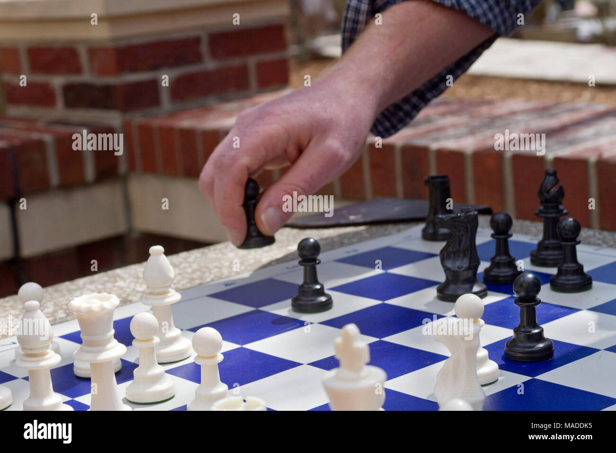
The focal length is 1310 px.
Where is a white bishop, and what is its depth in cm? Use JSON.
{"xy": [39, 359], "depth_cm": 79.8}
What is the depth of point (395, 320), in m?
0.920
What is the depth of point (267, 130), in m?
0.970
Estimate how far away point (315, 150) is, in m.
0.992
